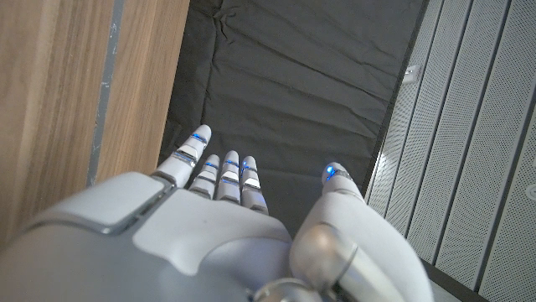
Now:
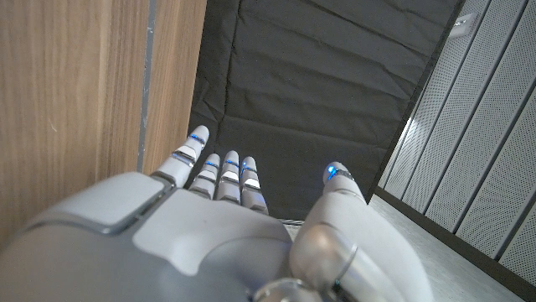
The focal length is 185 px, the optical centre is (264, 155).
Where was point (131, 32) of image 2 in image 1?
[75, 87]
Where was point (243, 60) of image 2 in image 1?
[217, 104]
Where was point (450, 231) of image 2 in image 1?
[430, 263]
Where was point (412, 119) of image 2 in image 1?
[380, 156]
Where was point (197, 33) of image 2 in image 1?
[167, 81]
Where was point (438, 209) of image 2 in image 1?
[415, 240]
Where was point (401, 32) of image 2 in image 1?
[362, 81]
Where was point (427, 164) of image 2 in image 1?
[399, 195]
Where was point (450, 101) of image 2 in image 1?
[411, 137]
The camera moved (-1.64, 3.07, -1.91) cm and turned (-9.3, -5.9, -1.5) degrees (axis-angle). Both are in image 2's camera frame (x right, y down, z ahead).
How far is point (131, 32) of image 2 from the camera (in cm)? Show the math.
Match in image 1: (75, 87)
Lens distortion: small, but non-square pixels can throw off triangulation
Estimated depth ≈ 20.9 cm
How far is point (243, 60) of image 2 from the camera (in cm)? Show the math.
Match in image 1: (217, 104)
Lens distortion: small, but non-square pixels can throw off triangulation
Estimated depth ≈ 58.9 cm
